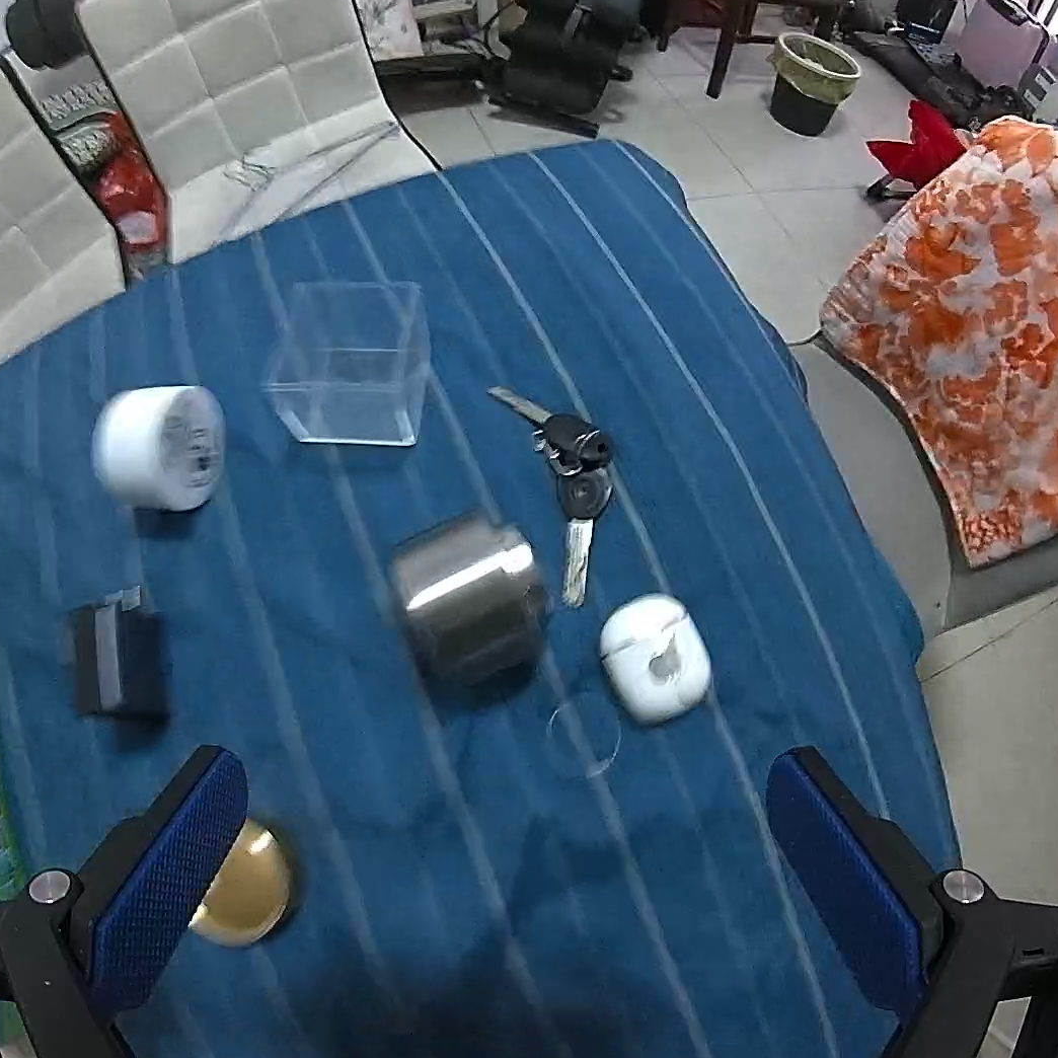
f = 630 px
open gripper how much for the steel tin, in centimeters? Format: JSON
Answer:
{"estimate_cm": 5.8}
Range to the white roll, in centimeters? Format: JSON
Answer:
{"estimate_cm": 27.3}
What's the depth to the gold disc, in centimeters? Format: JSON
Answer:
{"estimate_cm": 25.5}
Which is farther away in this picture, the bin or the black charger? Format: JSON
Answer:
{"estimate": "bin"}
